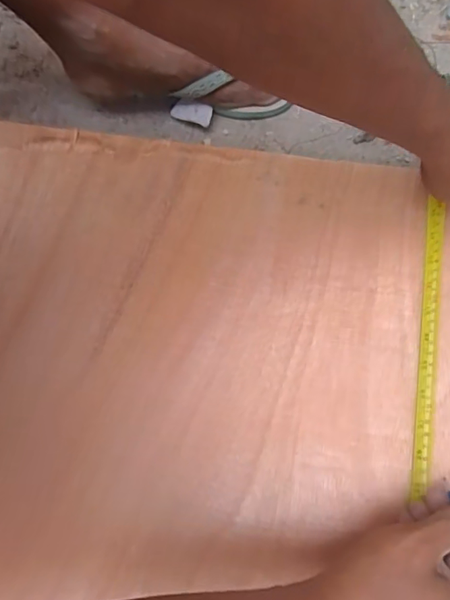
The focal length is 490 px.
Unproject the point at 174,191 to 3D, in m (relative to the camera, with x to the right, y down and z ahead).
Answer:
(-0.051, -0.117, 0.512)

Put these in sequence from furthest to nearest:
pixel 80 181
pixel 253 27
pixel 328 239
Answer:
pixel 80 181 → pixel 328 239 → pixel 253 27

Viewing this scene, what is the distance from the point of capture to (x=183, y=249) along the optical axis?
49.9 cm

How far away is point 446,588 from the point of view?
326 millimetres

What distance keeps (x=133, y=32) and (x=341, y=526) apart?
0.492 metres

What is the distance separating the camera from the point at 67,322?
0.505 m

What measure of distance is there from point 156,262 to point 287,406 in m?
0.190

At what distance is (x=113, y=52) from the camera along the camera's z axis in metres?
0.483

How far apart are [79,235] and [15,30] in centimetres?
34.3

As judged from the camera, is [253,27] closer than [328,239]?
Yes

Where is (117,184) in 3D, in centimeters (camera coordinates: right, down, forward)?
(-11.0, -12.5, 52.4)

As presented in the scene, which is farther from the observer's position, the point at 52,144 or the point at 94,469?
the point at 52,144

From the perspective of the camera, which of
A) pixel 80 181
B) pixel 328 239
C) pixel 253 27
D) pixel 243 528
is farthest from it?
pixel 80 181

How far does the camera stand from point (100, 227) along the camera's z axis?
513 millimetres

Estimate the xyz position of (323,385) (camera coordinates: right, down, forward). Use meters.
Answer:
(0.092, 0.076, 0.446)

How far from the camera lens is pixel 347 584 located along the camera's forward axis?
0.329 meters

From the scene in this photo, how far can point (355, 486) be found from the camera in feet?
1.396

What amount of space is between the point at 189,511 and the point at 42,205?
1.081 ft

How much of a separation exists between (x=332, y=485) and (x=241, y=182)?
0.988 ft

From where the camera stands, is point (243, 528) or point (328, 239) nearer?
point (243, 528)

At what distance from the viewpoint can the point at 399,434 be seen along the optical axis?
1.398 feet

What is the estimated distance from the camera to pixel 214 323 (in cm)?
47.6

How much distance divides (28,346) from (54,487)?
0.427 ft
